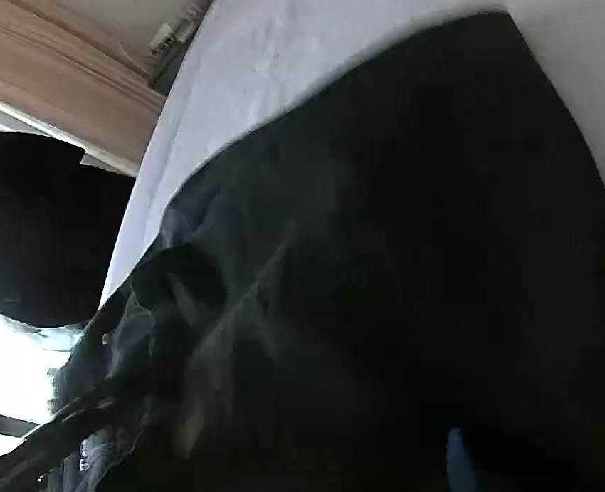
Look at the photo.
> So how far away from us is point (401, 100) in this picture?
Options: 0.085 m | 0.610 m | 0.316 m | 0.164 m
0.164 m
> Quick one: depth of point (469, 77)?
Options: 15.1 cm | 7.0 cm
15.1 cm
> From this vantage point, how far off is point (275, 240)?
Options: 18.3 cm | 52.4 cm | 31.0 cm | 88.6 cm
18.3 cm
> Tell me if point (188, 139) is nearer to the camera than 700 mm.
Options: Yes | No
Yes
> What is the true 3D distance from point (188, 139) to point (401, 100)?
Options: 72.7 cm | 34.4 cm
34.4 cm
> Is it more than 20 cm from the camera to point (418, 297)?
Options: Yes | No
No
